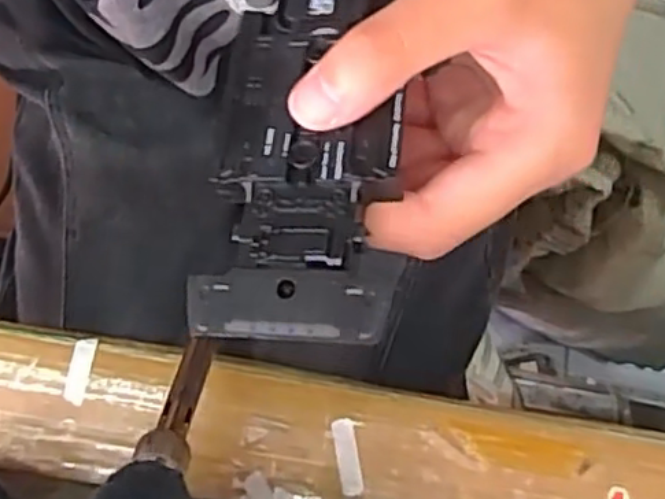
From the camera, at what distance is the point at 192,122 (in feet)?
1.513

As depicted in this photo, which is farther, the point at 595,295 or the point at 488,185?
the point at 595,295

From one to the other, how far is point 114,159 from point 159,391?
23.1cm

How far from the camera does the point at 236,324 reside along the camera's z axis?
0.187 meters

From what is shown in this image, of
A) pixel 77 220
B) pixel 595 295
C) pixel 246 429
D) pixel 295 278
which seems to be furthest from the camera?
pixel 595 295

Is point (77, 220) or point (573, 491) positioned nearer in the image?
point (573, 491)

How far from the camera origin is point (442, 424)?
0.800 feet

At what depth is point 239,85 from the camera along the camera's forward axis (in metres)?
0.208

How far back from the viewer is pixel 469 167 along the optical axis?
19.3cm

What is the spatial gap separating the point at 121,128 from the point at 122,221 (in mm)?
53

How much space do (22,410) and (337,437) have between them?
92 millimetres

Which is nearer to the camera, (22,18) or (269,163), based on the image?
(269,163)

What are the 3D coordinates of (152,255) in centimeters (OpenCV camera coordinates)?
(-10.1, 0.2, 45.3)

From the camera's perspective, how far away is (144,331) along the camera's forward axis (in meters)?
0.448

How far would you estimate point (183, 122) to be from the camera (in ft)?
1.504

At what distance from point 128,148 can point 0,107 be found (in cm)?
26.4

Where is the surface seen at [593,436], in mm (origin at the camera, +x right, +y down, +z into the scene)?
(75, 53, 245)

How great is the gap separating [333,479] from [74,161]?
270 mm

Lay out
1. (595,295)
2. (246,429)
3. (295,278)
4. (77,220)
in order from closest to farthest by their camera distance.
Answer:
(295,278), (246,429), (77,220), (595,295)

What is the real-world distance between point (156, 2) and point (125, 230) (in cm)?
14.1

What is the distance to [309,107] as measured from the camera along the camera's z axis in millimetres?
192

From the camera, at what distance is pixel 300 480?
0.788 ft

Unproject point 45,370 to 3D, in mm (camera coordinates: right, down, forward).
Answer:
(-85, 35, 243)
